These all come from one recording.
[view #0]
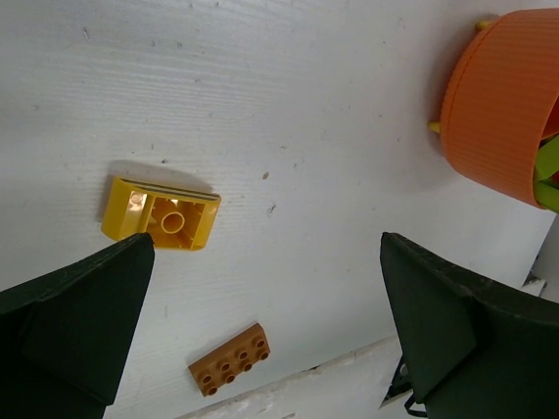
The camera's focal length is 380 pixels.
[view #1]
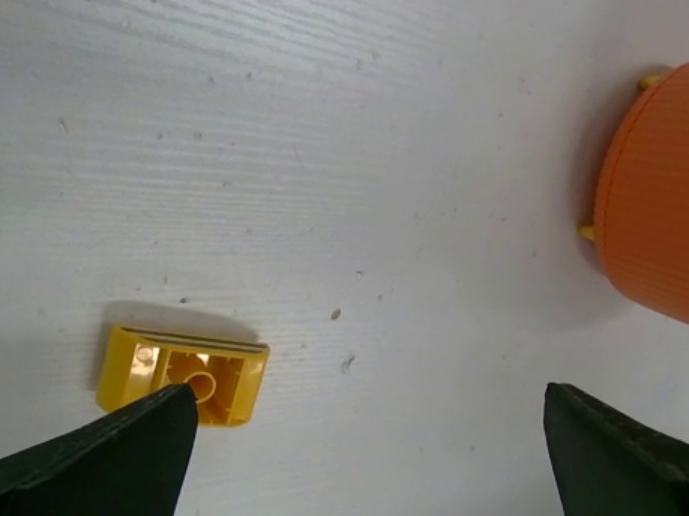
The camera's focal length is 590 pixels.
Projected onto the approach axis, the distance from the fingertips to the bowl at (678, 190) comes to 148 millimeters.
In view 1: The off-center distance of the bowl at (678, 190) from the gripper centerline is 146 millimeters right.
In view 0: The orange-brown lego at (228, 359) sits 187 millimeters from the gripper's fingertips.
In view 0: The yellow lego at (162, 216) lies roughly 80 millimeters from the fingertips.
